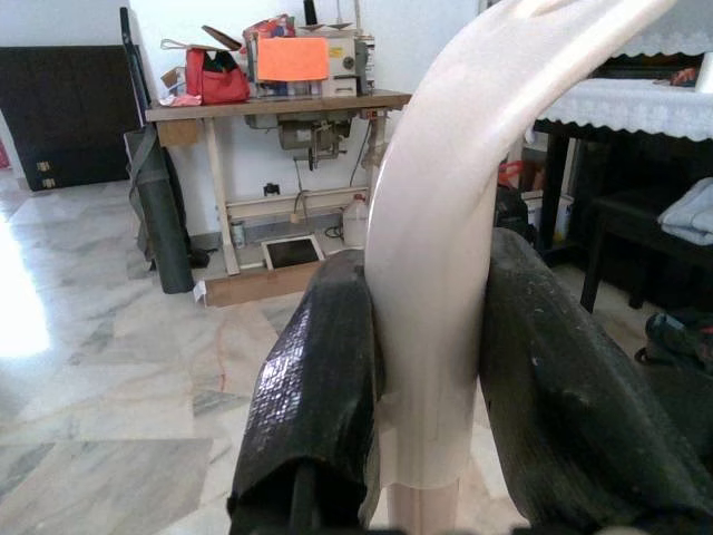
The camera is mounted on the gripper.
The camera sees the point at (399, 252) at a depth of 2.7 inches.
Seen from the camera, the point at (147, 451) lies at a depth of 41.5 inches.
Between the point at (684, 116) and the point at (469, 220), the one closer to the camera is the point at (469, 220).
